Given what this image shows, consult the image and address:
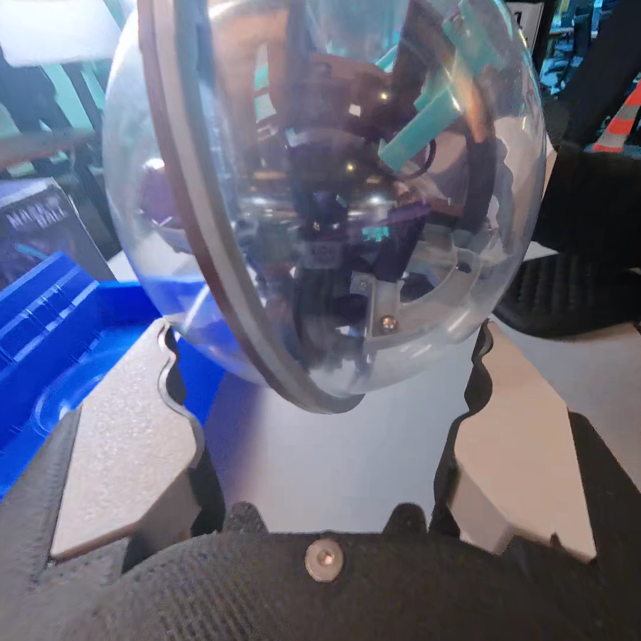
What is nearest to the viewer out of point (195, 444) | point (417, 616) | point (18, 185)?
point (417, 616)

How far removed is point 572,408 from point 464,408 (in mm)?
89

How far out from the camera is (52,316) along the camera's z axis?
36.8 cm

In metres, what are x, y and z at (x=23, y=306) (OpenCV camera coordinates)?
(-0.307, -0.012, 0.343)

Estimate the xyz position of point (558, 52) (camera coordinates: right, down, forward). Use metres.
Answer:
(3.612, -4.020, 5.057)

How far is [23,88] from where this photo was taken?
2.046m

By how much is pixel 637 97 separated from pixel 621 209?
6.988ft

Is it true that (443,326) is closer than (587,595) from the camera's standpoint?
No

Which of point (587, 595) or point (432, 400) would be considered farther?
point (432, 400)

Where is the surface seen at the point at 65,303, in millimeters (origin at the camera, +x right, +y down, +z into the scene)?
(-298, -18, 387)

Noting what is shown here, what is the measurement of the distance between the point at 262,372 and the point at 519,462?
6.1 centimetres

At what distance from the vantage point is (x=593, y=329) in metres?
0.334

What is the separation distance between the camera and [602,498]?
0.195 ft

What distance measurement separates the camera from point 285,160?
7.6 cm

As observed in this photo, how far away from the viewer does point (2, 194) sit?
14.21 inches

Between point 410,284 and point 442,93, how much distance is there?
48 mm

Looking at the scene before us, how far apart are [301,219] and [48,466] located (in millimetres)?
76

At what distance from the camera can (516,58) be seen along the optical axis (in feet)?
0.297

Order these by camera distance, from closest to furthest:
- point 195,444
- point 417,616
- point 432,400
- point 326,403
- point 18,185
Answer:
point 417,616
point 195,444
point 326,403
point 432,400
point 18,185

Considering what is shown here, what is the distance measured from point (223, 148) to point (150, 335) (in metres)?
0.071

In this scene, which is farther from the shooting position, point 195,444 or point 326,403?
point 326,403

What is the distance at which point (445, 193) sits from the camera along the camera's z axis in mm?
88

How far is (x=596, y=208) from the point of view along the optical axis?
11.81 inches
